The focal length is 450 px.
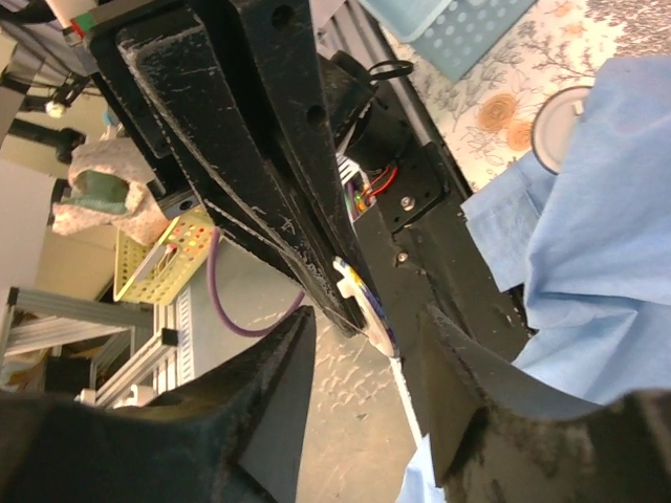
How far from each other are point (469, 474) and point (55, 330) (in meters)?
2.44

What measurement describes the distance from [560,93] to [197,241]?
583mm

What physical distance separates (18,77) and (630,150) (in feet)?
2.43

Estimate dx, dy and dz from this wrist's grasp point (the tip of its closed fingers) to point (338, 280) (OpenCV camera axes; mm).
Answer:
(-9, -9, 19)

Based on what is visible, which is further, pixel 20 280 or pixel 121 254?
pixel 20 280

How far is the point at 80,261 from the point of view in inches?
94.53

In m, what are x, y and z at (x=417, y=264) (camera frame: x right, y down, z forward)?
(0.078, 0.012, 0.422)

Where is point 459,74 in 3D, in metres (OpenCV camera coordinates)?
(0.126, -0.178, 0.450)

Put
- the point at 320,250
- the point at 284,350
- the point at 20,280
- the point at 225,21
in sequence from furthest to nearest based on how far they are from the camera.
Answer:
the point at 20,280, the point at 320,250, the point at 225,21, the point at 284,350

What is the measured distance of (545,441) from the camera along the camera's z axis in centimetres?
4.4

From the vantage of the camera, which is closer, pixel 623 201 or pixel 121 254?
pixel 623 201

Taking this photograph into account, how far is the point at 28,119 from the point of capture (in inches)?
46.97

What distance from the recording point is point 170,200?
0.644 feet

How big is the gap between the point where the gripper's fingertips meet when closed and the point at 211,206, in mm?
81

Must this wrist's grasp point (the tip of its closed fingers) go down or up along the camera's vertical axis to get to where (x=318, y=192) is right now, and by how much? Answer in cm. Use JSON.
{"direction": "up", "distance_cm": 4.1}

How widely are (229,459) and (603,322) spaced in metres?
0.24

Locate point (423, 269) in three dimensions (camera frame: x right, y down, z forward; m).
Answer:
(0.081, 0.017, 0.416)

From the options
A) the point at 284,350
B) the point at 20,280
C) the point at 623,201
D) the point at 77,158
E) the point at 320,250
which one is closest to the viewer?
the point at 284,350

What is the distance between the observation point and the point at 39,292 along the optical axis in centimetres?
201.1

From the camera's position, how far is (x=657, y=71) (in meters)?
0.20

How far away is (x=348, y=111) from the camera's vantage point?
0.40 metres

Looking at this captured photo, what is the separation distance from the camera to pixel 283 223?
6.19 inches

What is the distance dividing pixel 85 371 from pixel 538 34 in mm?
2770

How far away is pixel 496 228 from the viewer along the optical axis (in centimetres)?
35.0

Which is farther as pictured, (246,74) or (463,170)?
(463,170)

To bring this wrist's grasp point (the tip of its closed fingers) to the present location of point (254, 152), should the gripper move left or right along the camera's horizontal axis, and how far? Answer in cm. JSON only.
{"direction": "left", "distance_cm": 3.6}

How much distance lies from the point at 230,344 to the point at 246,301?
0.202 ft
